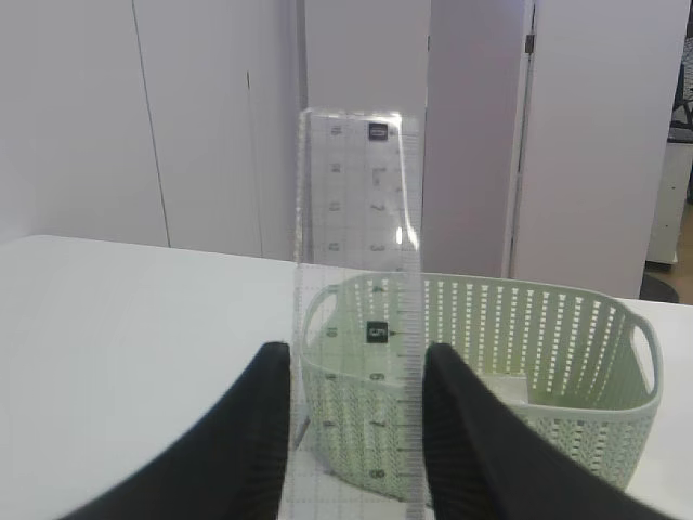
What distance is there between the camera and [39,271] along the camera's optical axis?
70.3 centimetres

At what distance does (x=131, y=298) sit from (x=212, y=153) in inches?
29.42

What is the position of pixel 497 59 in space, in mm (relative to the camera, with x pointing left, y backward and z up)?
(-419, -1491, 510)

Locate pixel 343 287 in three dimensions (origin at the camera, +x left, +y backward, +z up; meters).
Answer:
(0.001, -0.124, -0.011)

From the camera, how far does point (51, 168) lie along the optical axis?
87.9 cm

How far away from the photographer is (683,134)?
2426mm

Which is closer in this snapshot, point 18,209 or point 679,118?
point 18,209

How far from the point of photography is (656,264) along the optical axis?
2.550 meters

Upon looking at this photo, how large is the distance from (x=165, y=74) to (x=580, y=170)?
1.128 m

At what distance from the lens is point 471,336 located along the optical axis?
43.9cm

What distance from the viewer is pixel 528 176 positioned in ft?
5.020

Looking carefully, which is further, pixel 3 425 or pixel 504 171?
pixel 504 171

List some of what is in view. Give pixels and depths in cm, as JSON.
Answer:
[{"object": "green basket", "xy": [563, 359], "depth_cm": 41.3}]

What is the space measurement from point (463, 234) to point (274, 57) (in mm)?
809

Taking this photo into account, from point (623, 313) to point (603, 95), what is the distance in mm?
1266

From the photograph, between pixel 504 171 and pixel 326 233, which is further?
pixel 504 171

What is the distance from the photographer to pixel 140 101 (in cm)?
105.8

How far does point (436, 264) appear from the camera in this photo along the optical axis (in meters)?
1.913
